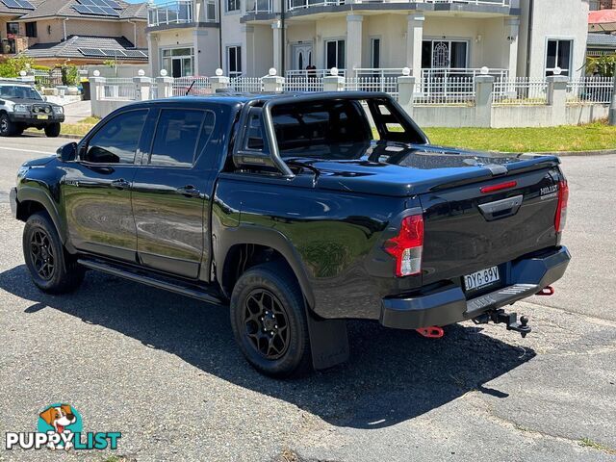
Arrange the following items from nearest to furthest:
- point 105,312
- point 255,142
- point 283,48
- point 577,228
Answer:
1. point 255,142
2. point 105,312
3. point 577,228
4. point 283,48

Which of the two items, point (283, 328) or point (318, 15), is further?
point (318, 15)

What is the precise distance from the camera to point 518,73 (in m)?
33.8

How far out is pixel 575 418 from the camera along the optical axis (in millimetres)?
4426

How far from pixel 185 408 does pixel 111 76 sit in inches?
1824

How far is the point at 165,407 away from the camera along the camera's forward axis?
15.0 ft

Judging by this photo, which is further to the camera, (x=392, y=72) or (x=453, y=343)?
(x=392, y=72)

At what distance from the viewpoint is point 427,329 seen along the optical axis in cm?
448

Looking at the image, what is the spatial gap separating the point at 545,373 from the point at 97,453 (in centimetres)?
285

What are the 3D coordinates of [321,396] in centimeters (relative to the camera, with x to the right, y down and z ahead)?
(9, 101, 477)

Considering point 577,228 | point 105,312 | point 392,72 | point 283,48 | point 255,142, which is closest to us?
point 255,142

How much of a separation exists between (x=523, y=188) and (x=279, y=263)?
162 centimetres

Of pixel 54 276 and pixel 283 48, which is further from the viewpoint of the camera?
pixel 283 48

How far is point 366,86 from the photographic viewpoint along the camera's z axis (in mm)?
26750

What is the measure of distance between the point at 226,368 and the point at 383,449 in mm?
1495

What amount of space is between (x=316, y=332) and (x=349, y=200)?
2.87 ft

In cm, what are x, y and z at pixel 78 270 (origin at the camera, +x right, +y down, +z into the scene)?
(-202, 35, 686)

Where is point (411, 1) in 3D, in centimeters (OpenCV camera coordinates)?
(410, -909, 3081)

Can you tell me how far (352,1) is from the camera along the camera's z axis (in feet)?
104

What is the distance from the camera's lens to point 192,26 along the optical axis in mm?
40125

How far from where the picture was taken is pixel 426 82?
25688 millimetres

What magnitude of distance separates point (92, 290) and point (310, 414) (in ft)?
11.0

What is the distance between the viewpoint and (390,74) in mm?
31047
